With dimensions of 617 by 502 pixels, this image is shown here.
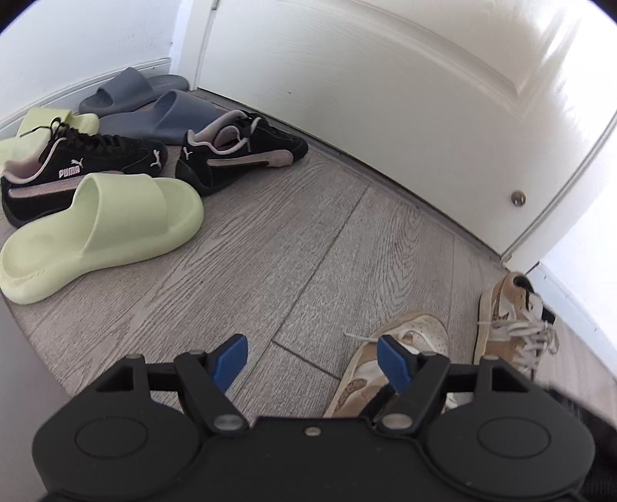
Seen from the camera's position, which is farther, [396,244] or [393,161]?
[393,161]

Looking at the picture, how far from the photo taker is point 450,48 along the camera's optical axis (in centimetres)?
32.4

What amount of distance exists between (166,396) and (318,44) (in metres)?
0.559

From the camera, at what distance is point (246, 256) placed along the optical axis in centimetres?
31.5

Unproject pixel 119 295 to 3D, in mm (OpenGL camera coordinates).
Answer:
(-188, -27, -229)

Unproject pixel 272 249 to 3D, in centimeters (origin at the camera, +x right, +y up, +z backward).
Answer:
(-5.0, 2.2, -33.6)

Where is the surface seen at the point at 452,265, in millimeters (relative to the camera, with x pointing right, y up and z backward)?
(234, 4, -452)

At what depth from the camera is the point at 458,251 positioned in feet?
1.617

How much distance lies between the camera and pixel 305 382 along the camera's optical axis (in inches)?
9.81

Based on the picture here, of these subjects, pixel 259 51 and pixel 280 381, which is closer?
pixel 280 381

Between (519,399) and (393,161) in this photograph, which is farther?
(393,161)

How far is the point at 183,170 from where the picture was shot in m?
0.308

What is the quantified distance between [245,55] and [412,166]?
0.406 meters

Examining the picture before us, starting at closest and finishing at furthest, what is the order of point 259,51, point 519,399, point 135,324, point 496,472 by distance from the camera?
point 496,472 < point 519,399 < point 135,324 < point 259,51

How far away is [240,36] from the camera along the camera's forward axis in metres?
0.428

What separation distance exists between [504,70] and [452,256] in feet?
1.143

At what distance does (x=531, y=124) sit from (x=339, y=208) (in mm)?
377

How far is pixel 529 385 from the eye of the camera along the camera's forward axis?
0.213 ft

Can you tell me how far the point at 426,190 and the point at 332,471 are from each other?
0.545m

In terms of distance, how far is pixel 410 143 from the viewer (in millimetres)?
467

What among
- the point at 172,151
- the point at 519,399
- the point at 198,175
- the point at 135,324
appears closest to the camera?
the point at 519,399

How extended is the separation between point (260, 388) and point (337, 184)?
1.174ft

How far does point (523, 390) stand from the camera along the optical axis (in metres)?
0.065
